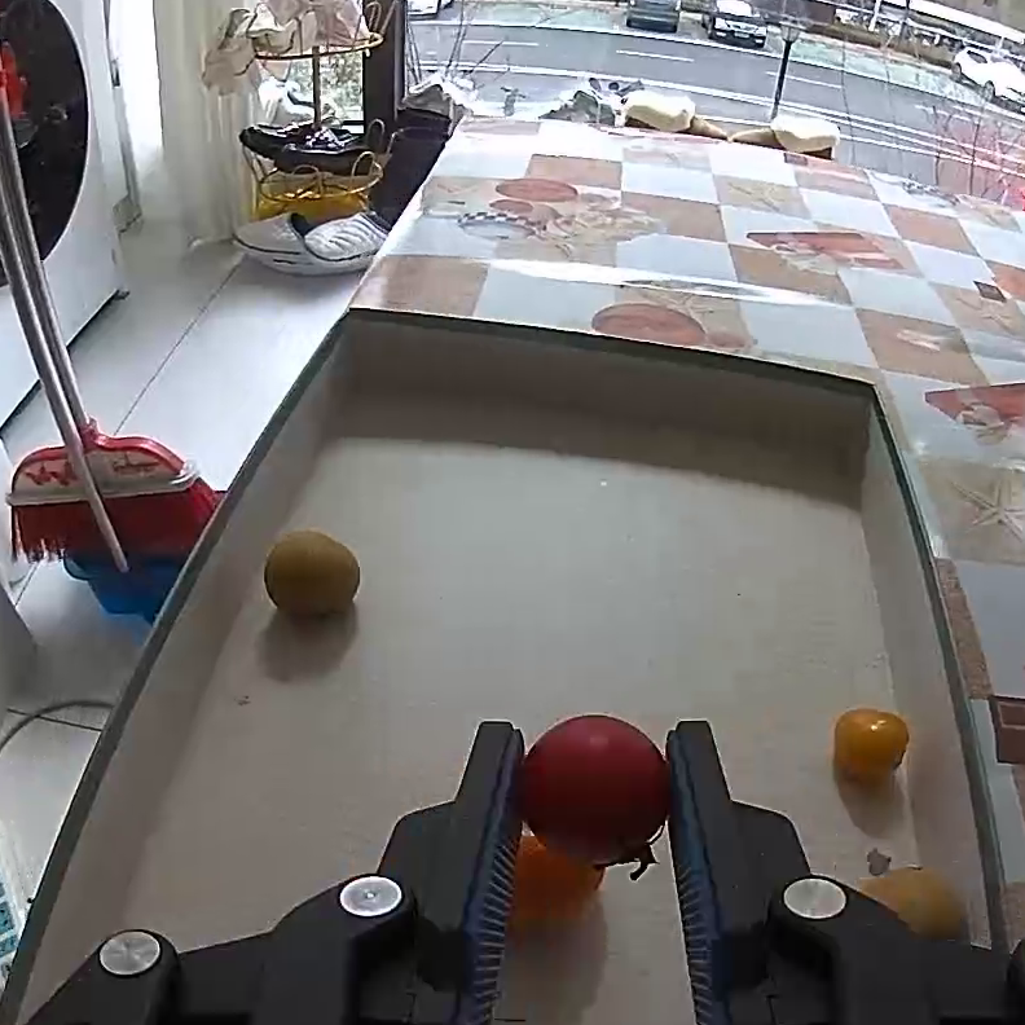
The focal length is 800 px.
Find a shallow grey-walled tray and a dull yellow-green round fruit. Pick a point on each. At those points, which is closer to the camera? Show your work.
Shallow grey-walled tray: pixel (900, 485), depth ≈ 25.6 cm
Dull yellow-green round fruit: pixel (313, 572), depth ≈ 21.6 cm
Compare the depths: 21.6 < 25.6
Closer: dull yellow-green round fruit
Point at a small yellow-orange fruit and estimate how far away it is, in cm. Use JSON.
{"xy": [870, 744], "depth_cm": 20.1}
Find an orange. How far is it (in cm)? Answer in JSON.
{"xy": [550, 880], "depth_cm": 15.5}
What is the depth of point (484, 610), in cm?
23.8
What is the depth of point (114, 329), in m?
1.300
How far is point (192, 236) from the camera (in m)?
1.517
